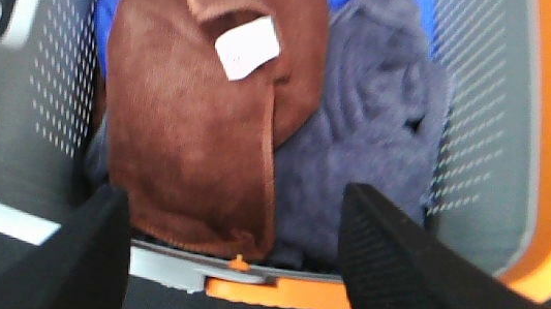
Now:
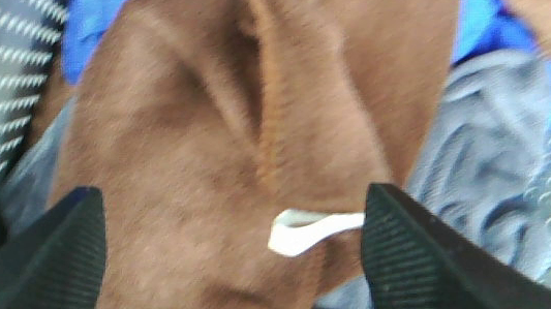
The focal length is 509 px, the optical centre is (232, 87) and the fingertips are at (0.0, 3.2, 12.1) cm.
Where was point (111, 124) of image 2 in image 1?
[127, 58]
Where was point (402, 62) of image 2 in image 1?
out of view
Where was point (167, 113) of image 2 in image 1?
[157, 44]
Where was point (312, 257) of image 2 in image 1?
[265, 89]
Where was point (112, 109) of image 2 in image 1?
[126, 50]
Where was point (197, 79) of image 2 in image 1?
[169, 23]
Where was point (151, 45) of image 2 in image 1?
[138, 14]
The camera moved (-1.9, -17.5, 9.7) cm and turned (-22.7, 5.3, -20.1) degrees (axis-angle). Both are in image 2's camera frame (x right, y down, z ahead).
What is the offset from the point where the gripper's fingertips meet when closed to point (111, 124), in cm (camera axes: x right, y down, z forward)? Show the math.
In image 1: (127, 58)
Lens distortion: small
With the camera's turn undone = (127, 58) rotated by (22.7, -5.3, 20.1) degrees = (118, -211)
Parallax in y = -211 - 124 = -335 px
Pixels from centre = -211 - 87 = -298 px
Depth = (focal length × move down - pixels from centre × move ahead) / parallax = (509 × (-17.5) - (-298) × 9.7) / (-335) = (-8907.5 - (-2890.6)) / (-335) = -6016.9 / (-335) = 18.0 cm
Right of the camera = (x - centre x) × depth / focal length = (111 - 232) × 18.0 / 509 = -4.3 cm
Down from the camera = (y - centre y) × depth / focal length = (124 - 87) × 18.0 / 509 = 1.3 cm
From the fingertips = (right, down, depth) - fingertips = (-4.3, 1.3, 18.0) - (0.0, 3.2, 12.1) = (-4.3, -1.9, 5.9) cm
Would closing now pinch that exact spot? no
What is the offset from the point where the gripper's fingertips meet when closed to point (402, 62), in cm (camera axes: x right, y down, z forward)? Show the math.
In image 1: out of view, so can't triangulate
Estimated depth ≈ 22.7 cm
Right of the camera = (x - centre x) × depth / focal length = (402 - 232) × 22.7 / 509 = 7.6 cm
Down from the camera = (y - centre y) × depth / focal length = (62 - 87) × 22.7 / 509 = -1.1 cm
From the fingertips = (right, down, depth) - fingertips = (7.6, -1.1, 22.7) - (0.0, 3.2, 12.1) = (7.6, -4.3, 10.6) cm
Would closing now pinch that exact spot? no
